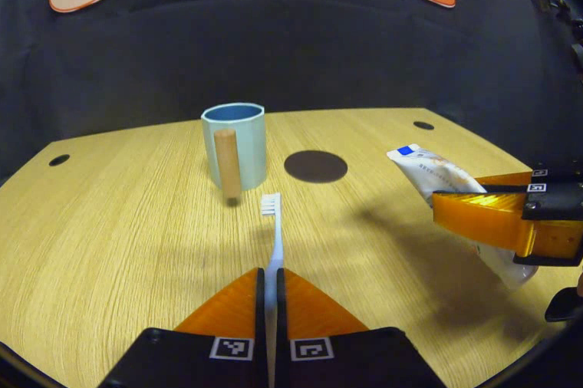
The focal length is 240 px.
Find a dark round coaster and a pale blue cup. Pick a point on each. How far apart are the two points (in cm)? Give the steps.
Dark round coaster: at (315, 166), depth ≈ 39.1 cm
Pale blue cup: at (244, 143), depth ≈ 30.2 cm
Difference across the image ≈ 11.2 cm
Depth difference = 39.1 − 30.2 = 8.9 cm
Straight-line distance = √(difference across the image² + depth difference²) = √(11.2² + 8.9²) = 14.3 cm
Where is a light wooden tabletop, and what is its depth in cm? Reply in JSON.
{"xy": [119, 244], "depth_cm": 25.4}
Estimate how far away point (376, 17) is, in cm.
43.5
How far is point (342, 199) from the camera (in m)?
0.32
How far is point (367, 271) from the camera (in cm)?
21.7
